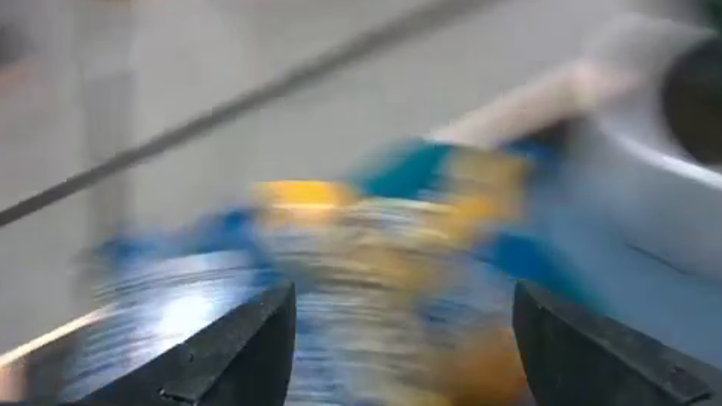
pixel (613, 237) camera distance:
10 inches
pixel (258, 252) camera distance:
7 inches
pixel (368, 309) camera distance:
6 inches
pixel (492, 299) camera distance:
7 inches
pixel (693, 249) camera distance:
8 inches
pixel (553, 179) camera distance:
11 inches
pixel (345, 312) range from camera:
6 inches
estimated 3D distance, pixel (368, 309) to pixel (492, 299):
2 inches
